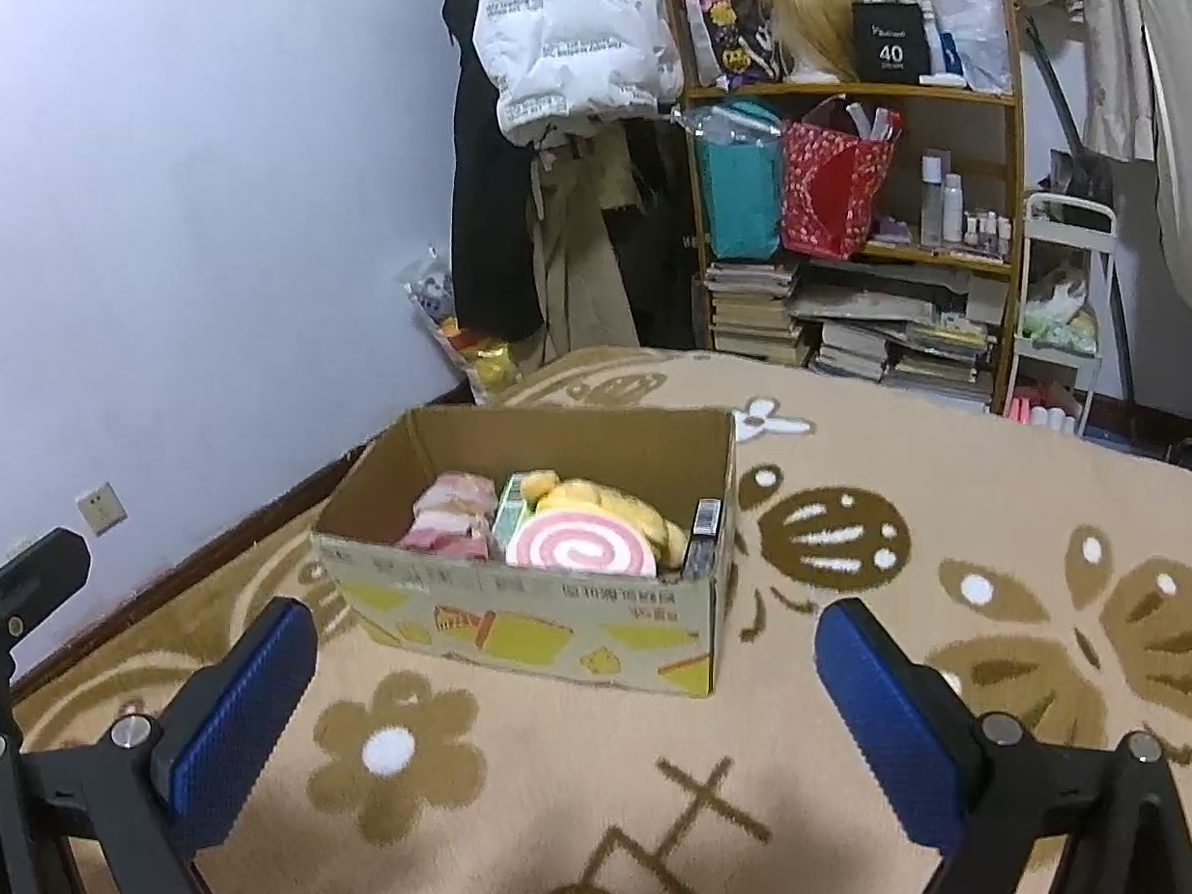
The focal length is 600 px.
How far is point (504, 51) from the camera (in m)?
0.856
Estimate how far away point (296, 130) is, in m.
1.058
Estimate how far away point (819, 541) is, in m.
0.404
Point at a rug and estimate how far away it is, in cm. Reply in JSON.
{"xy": [458, 852], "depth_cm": 25.3}
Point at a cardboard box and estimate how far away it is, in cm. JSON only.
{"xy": [592, 628], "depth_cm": 30.3}
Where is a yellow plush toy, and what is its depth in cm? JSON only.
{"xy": [544, 489], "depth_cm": 39.1}
